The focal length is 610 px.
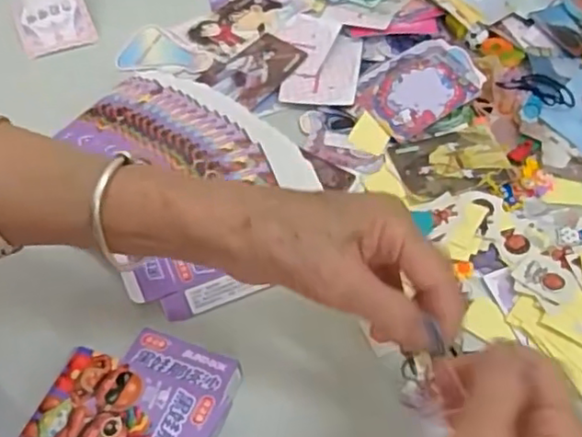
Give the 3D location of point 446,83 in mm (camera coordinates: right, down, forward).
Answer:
(132, -113, 513)

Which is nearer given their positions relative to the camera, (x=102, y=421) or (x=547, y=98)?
(x=102, y=421)

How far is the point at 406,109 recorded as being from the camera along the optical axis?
504 mm

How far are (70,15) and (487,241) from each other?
0.419 m

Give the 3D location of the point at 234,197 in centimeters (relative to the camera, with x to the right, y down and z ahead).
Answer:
(-2.4, -0.9, 27.6)

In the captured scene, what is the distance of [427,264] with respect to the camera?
0.284 metres

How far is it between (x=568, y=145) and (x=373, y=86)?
0.561ft

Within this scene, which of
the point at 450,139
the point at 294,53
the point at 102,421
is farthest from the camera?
the point at 294,53

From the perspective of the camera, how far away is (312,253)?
267 mm

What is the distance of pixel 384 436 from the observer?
1.165 ft

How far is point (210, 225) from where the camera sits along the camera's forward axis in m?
0.275

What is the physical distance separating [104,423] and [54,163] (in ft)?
0.455

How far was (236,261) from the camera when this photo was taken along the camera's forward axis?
28.1 centimetres

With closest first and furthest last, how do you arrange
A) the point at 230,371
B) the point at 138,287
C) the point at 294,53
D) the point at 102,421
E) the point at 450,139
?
1. the point at 102,421
2. the point at 230,371
3. the point at 138,287
4. the point at 450,139
5. the point at 294,53

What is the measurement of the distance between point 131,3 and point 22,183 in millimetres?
519

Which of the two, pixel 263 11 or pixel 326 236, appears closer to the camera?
pixel 326 236

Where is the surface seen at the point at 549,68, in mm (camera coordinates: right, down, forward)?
(231, -133, 531)

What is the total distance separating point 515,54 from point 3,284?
1.483 ft

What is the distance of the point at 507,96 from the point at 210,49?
0.865 ft

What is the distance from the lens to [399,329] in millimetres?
273

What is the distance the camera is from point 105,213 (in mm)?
296

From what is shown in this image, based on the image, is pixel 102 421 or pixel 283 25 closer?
pixel 102 421

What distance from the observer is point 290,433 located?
0.367 metres
